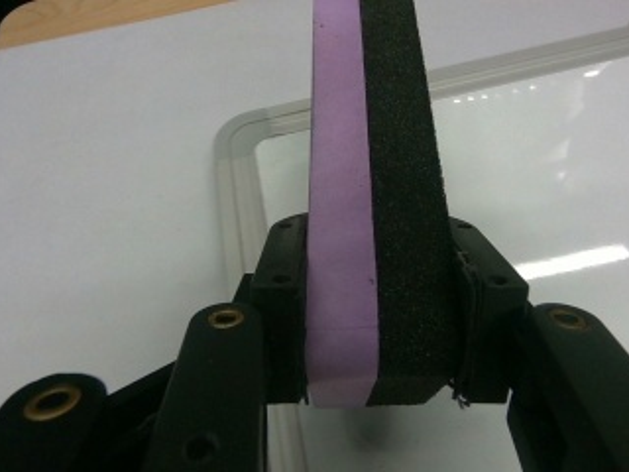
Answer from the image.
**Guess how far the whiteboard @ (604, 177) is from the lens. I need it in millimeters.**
154 mm

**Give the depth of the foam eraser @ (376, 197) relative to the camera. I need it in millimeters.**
78 mm

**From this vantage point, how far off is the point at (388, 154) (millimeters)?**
82 mm

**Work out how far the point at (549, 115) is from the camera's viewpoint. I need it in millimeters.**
172 mm

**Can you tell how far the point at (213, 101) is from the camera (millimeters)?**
217 mm

